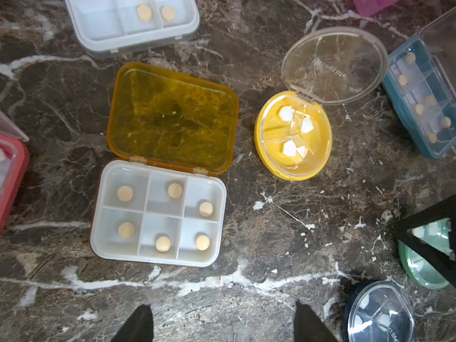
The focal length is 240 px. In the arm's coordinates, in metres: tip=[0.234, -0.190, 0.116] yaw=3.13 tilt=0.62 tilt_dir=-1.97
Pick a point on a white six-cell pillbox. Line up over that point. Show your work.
White six-cell pillbox: pixel (111, 31)
Where the gripper would land: (189, 265)
Error right in the image ≈ -0.062 m
Error up in the image ≈ 0.166 m
Image right, in the arm's axes = (cos(yaw), sin(yaw)) = (cos(3.13), sin(3.13)) = (-1.000, 0.012)
Image up, in the arm's axes = (-sin(yaw), cos(yaw)) = (-0.012, -1.000)
Move = error right × image right + error up × image up = -0.062 × (-1.000, 0.012) + 0.166 × (-0.012, -1.000) = (0.060, -0.167) m
Goal = tip + move = (0.234, -0.190) + (0.060, -0.167) = (0.294, -0.357) m
Length of the move = √(0.060² + (-0.167)²) = 0.177 m
Lined up before moving (within 0.02 m)? 0.177 ≥ 0.02, so no
